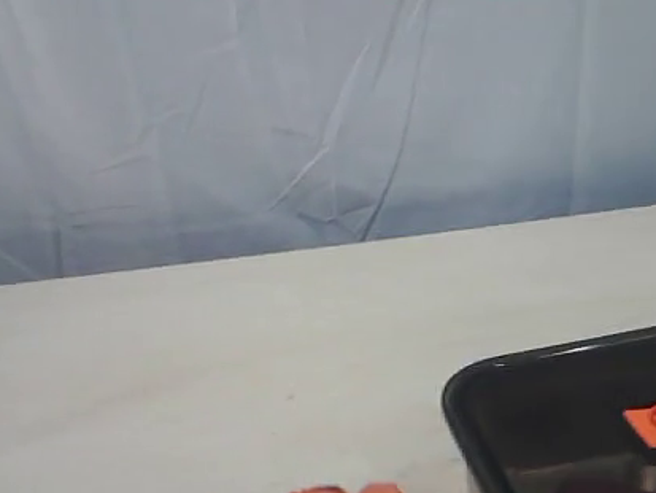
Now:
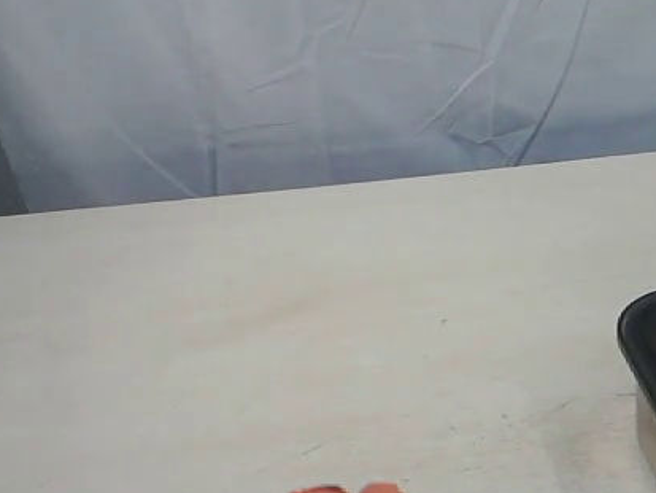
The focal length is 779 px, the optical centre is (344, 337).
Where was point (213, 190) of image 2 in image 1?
[59, 271]
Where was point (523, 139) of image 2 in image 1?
[366, 216]
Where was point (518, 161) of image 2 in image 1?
[363, 237]
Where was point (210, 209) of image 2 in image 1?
[54, 293]
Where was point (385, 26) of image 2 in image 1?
[226, 113]
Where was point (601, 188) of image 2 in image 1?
[436, 262]
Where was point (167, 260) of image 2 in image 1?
[6, 348]
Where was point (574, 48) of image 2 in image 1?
[405, 133]
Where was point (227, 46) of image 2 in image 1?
[68, 132]
